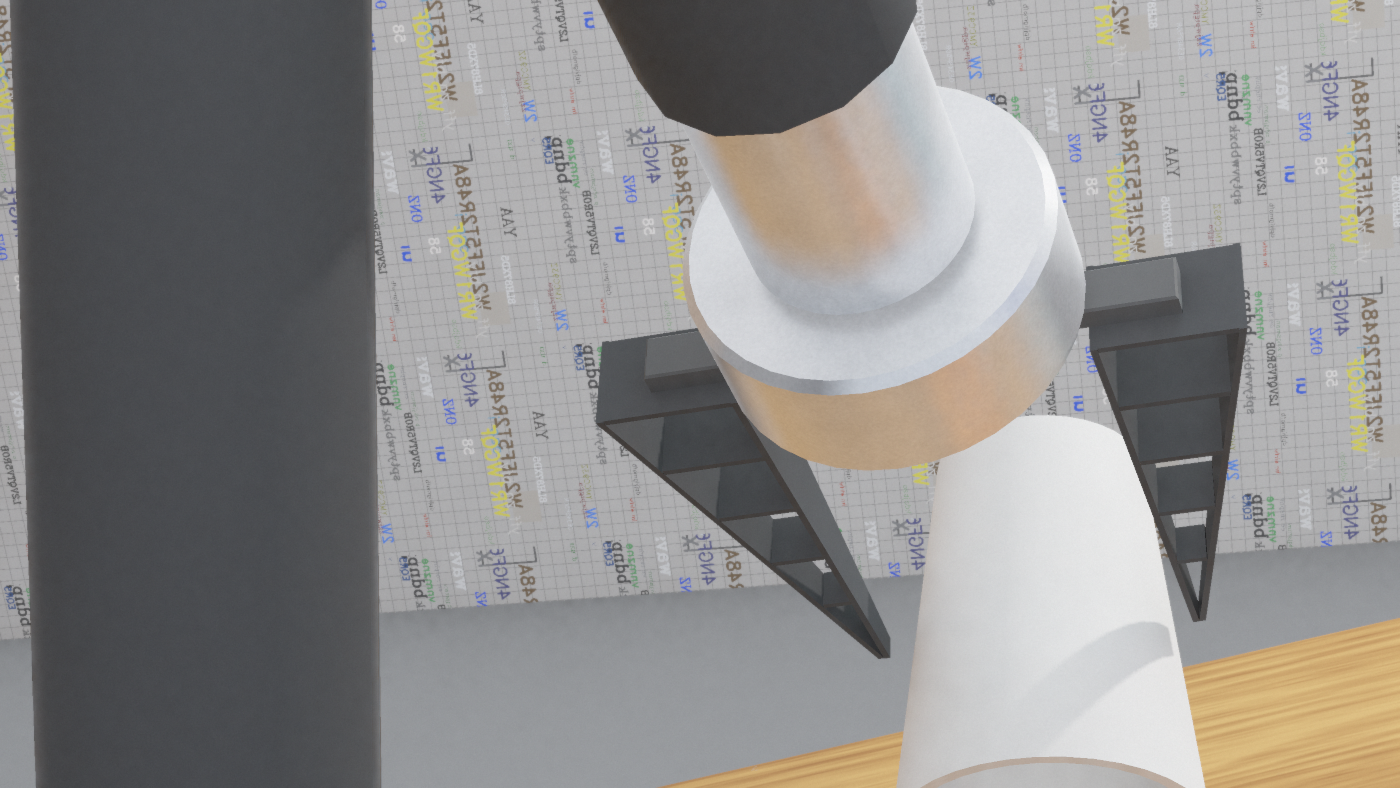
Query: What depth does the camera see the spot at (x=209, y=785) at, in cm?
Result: 40.3cm
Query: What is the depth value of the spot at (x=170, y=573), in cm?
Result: 39.6cm
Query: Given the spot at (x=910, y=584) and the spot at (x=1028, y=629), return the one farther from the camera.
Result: The spot at (x=910, y=584)
